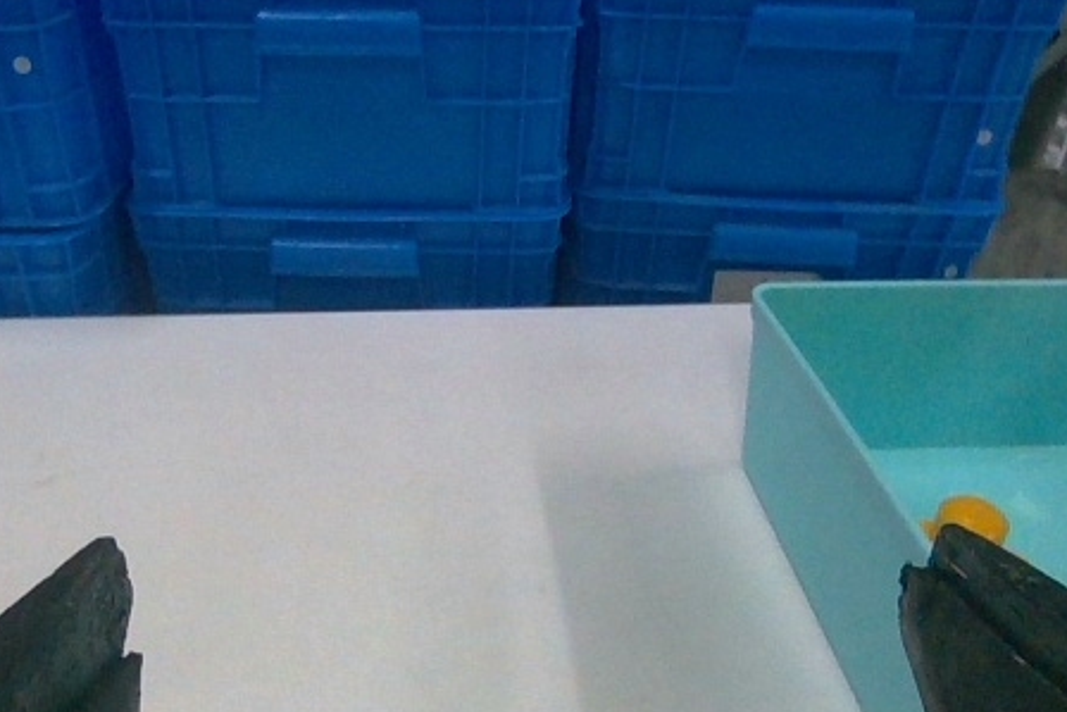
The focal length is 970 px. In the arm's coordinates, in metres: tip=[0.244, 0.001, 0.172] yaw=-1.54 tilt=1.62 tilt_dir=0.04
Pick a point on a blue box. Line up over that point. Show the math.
Blue box: at (810, 432)
Going straight down, the gripper lands: below the picture
Gap right in the picture ≈ 0.144 m
Gap up in the picture ≈ 0.256 m
Picture right, in the arm's axes = (cos(yaw), sin(yaw)) = (cos(-1.54), sin(-1.54)) = (0.031, -1.000)
Picture up, in the arm's axes = (-sin(yaw), cos(yaw)) = (1.000, 0.031)
Move = gap right × picture right + gap up × picture up = 0.144 × (0.031, -1.000) + 0.256 × (1.000, 0.031) = (0.260, -0.136) m
New position = tip + move = (0.244, 0.001) + (0.260, -0.136) = (0.504, -0.135) m
Length of the move = √(0.260² + (-0.136)²) = 0.293 m
Already lined up (within 0.02 m)? 0.293 ≥ 0.02, so no
